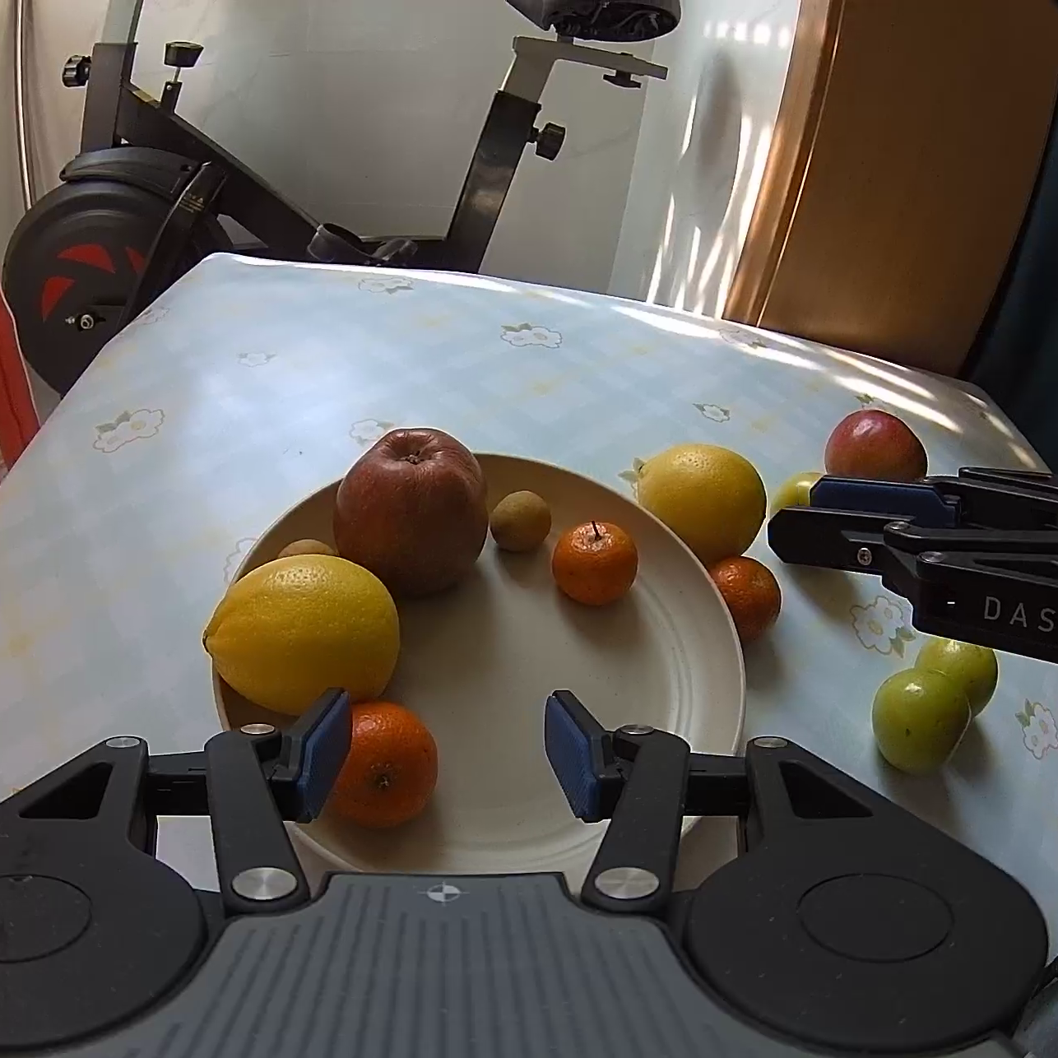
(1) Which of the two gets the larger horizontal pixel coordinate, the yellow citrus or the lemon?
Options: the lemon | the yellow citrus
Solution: the yellow citrus
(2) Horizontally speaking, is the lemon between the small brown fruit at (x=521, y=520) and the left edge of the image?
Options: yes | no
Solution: yes
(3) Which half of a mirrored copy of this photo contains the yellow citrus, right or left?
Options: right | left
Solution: left
